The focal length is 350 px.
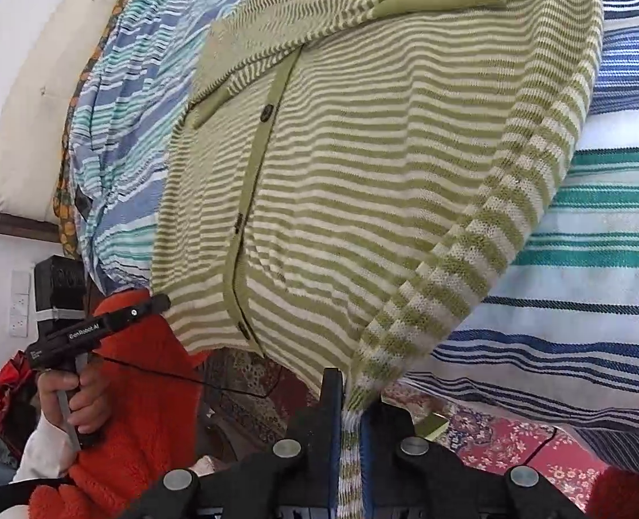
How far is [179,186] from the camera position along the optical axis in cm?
36.4

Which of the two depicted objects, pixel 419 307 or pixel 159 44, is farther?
pixel 159 44

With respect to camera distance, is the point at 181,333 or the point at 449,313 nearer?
the point at 449,313

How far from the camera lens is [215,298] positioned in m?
0.262

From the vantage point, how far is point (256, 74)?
0.285 m

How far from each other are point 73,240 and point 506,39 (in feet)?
4.058

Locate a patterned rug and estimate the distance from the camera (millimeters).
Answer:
(490, 438), 506 millimeters

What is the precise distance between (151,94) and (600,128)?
2.747 ft

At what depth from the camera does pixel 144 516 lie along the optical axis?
0.050 meters

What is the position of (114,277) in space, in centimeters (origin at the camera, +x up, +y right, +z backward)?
(-3.7, -53.3, -80.7)

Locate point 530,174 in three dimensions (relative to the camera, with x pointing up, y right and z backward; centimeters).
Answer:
(2.5, 5.8, -8.4)

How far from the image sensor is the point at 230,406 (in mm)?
1180

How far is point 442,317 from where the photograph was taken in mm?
91

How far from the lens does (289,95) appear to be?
22.9 cm

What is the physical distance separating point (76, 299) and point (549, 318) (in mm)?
423

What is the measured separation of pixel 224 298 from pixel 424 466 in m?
0.206

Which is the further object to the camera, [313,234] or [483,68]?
[313,234]

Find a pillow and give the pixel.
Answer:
[49,83]

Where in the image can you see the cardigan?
[370, 169]

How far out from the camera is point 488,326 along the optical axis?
0.109 m
